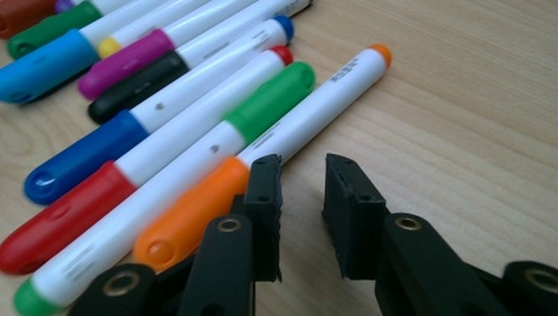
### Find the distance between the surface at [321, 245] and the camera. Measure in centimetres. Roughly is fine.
Maybe 11 cm.

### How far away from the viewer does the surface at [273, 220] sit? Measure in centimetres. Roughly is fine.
About 7 cm from the camera.

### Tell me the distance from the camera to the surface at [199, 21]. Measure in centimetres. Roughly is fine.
Close to 14 cm.

